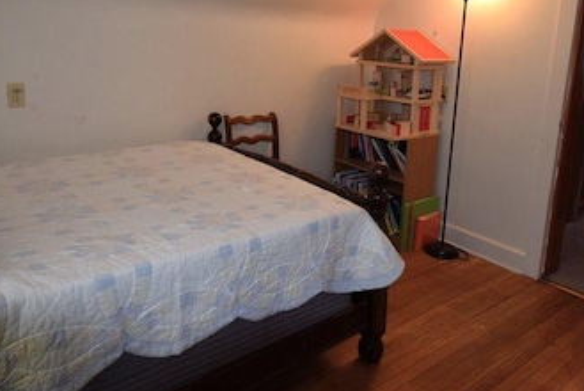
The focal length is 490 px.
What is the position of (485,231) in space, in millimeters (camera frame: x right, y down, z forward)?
(1283, 231, 3202)

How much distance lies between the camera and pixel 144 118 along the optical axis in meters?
2.97

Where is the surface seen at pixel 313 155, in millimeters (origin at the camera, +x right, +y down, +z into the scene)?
(175, -322, 3800)

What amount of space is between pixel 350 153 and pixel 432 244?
35.1 inches

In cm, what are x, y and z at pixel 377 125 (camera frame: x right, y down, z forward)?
(60, -50, 335)

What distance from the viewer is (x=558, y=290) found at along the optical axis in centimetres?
284

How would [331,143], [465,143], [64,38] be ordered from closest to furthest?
[64,38] < [465,143] < [331,143]

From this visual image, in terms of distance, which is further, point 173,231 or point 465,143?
point 465,143

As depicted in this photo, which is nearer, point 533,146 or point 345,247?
point 345,247

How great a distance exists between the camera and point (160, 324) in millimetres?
1528

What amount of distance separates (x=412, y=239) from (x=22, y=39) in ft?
8.33

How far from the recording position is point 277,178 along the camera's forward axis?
2.31 m

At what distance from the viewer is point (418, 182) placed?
3.26 m

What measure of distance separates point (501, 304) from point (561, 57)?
141 cm

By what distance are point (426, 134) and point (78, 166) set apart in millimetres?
2083

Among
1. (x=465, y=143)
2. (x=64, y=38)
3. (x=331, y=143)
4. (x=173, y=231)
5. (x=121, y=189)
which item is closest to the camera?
(x=173, y=231)

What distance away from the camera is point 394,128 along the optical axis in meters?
3.18

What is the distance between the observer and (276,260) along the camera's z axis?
174 cm

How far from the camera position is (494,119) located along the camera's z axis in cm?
301

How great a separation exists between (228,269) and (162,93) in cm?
170

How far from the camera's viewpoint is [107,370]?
155 centimetres

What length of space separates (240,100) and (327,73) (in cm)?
77

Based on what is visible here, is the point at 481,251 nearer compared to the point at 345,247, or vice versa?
the point at 345,247
